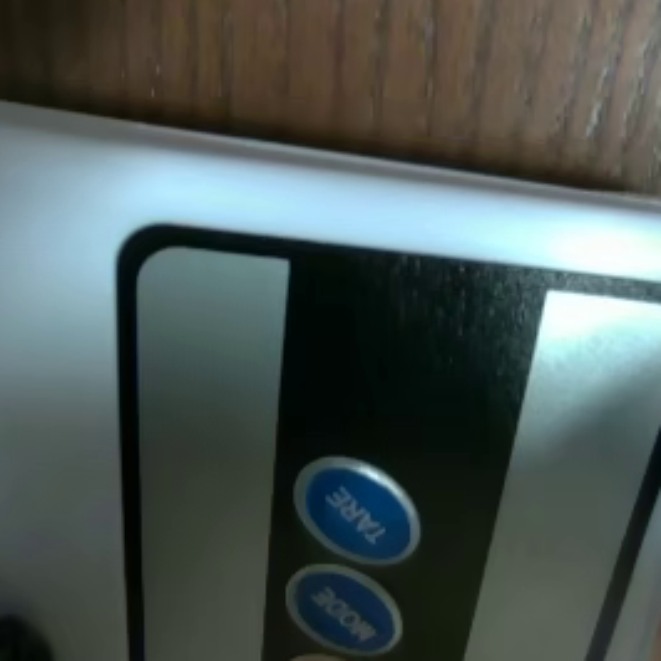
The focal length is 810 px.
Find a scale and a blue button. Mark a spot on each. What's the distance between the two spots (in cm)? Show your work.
Scale: at (257, 408), depth ≈ 7.8 cm
Blue button: at (356, 508), depth ≈ 8.5 cm
Difference across the image ≈ 1.4 cm
Depth difference = 8.5 − 7.8 = 0.7 cm
Total distance = √(difference across the image² + depth difference²) = √(1.4² + 0.7²) = 1.6 cm
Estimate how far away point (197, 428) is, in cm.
7.9
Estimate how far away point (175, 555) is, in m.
0.086
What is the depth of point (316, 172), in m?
0.069
